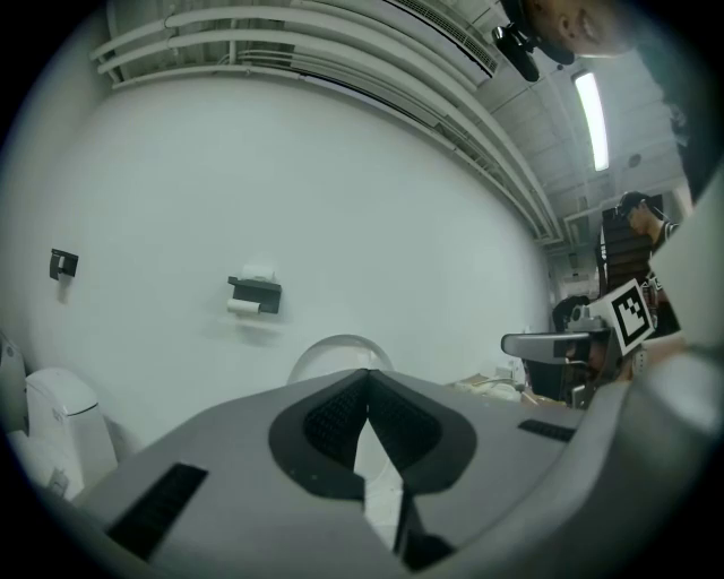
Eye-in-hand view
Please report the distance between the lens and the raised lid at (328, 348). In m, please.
0.460 metres
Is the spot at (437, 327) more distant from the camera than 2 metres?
no
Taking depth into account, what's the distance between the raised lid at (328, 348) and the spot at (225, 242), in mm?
542 millimetres
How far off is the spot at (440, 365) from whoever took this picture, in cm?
87.2 centimetres
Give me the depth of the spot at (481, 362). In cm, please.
105.8 centimetres
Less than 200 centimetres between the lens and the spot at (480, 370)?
yes
